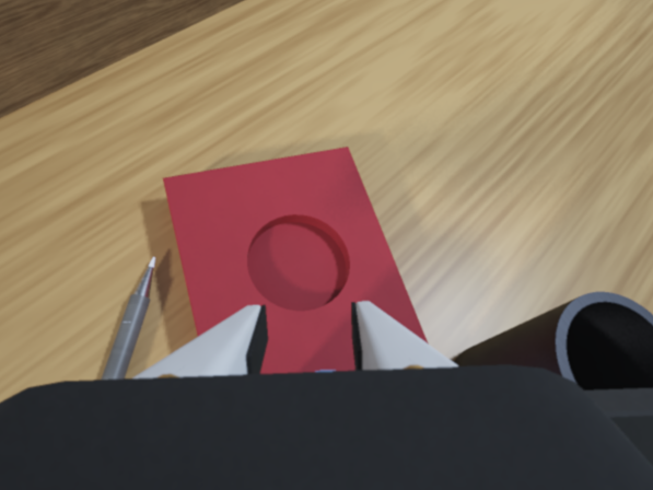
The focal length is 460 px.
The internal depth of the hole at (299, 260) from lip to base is 0.7cm.
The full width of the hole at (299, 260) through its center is 4.1cm.
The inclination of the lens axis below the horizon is 64°.
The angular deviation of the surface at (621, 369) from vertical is 0°.
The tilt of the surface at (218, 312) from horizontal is 0°.
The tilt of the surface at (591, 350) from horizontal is 90°.
